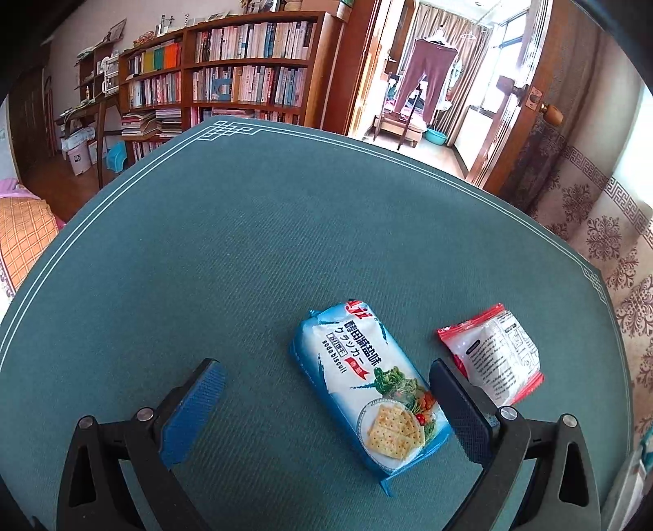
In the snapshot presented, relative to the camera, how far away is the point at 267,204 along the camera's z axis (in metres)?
0.19

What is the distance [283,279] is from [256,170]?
138mm

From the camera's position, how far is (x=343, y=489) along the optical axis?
9.0 centimetres

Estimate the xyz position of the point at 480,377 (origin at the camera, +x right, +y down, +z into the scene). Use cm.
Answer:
(8.9, 5.3, 12.2)

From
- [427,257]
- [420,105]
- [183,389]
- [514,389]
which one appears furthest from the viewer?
[420,105]

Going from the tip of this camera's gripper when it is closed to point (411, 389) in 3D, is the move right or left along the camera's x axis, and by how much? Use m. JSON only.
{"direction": "right", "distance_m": 0.037}

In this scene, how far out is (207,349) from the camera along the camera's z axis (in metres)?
0.12

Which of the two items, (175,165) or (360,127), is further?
(360,127)

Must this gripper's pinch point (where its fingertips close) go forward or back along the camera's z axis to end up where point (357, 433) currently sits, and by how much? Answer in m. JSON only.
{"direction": "back", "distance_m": 0.039}

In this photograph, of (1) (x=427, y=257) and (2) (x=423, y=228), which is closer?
(1) (x=427, y=257)

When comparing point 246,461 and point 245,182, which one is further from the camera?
point 245,182

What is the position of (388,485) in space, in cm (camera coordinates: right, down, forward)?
(2.9, 9.6, 9.2)

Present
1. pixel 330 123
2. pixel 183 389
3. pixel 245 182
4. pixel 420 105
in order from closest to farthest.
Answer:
pixel 183 389 → pixel 245 182 → pixel 330 123 → pixel 420 105

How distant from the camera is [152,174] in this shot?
0.20 meters

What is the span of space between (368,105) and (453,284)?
2.73 meters

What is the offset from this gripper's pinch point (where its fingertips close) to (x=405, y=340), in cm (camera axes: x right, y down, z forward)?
(4.6, -0.3, 1.2)

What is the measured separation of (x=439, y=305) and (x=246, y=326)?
0.411 ft

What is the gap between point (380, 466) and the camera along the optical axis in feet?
0.27

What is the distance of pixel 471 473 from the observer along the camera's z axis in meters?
0.10

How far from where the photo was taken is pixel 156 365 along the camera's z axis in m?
0.11

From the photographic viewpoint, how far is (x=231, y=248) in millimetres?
161

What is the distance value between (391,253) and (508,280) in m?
0.12

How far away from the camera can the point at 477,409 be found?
0.226 ft

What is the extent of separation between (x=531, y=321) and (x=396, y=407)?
0.17 m

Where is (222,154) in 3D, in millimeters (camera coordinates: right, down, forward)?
(-119, -149, 237)

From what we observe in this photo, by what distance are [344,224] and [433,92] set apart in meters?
2.53

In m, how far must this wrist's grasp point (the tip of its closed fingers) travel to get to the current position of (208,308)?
0.07
